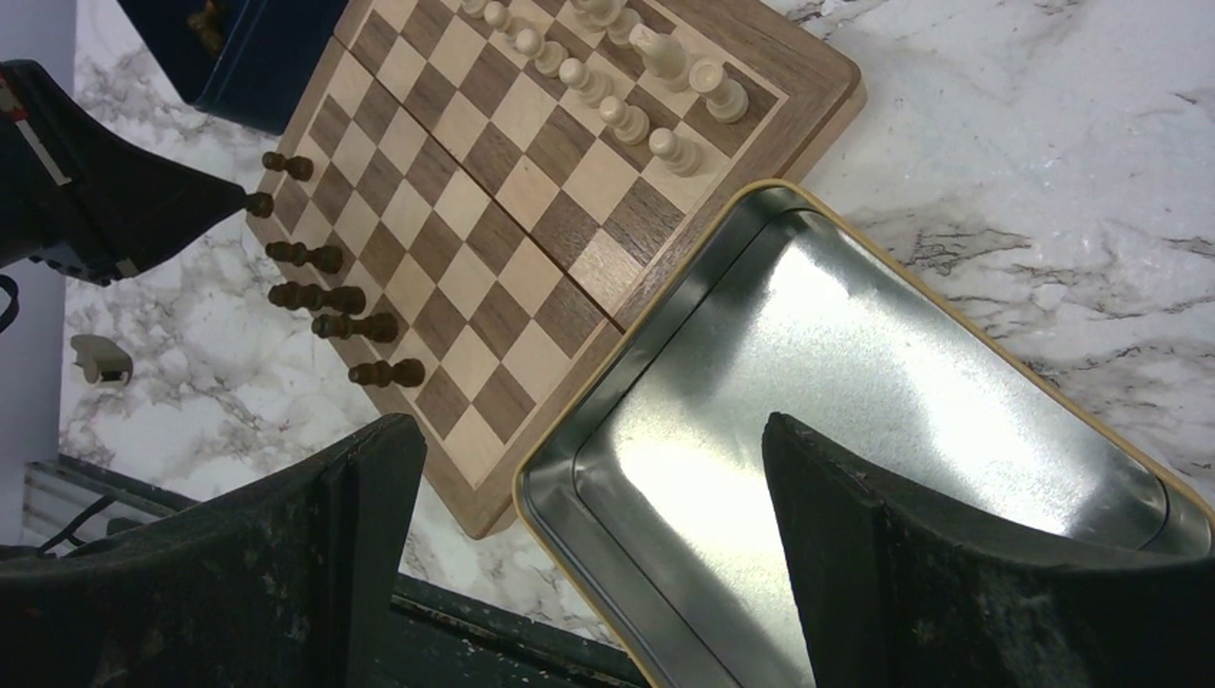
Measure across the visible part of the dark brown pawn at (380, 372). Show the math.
Actual size ≈ 4.0 cm
Opposite edges: (350, 372), (424, 372)
Apparent size = 424 − 350 = 74 px
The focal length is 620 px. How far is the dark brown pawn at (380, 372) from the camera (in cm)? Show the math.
Distance = focal length × actual size ÷ apparent size = 620 × 4.0 ÷ 74 = 33.5 cm
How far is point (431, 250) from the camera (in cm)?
34.5
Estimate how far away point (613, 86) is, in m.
0.290
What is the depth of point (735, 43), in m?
0.262
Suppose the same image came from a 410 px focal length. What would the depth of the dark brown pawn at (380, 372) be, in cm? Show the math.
Distance = focal length × actual size ÷ apparent size = 410 × 4.0 ÷ 74 = 22.2 cm
